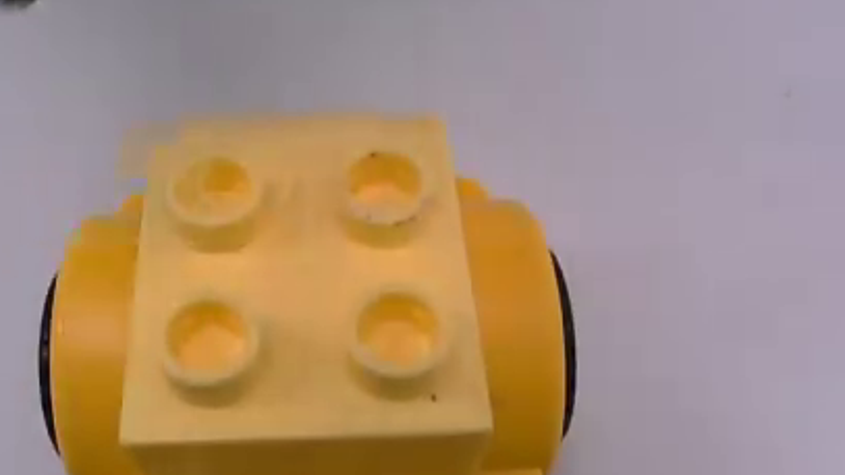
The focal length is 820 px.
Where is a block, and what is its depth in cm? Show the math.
Position in the image: (306, 361)
Edges: (131, 316), (473, 309)
Size in the image = √((473 − 131)² + (316 − 309)²) = 342 px
Physical size ≈ 3.2 cm
Distance = focal length × physical size ÷ size in the image = 820 × 3.2 ÷ 342 = 7.7 cm
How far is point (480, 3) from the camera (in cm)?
15.2
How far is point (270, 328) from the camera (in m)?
0.075
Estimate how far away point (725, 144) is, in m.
0.135
